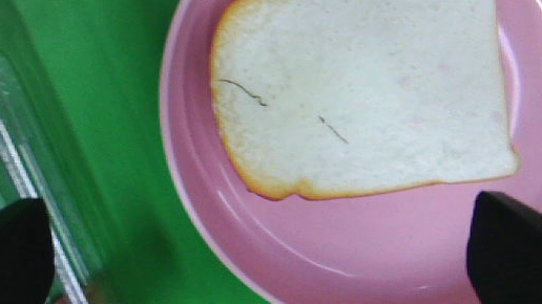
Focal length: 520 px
Are the gripper and the bread slice aligned to within 2.7 centimeters? Return a boolean. Answer: false
How far ahead, along the approach direction, is the bread slice from the gripper fingers? Report lengths in cm. Answer: About 12 centimeters.
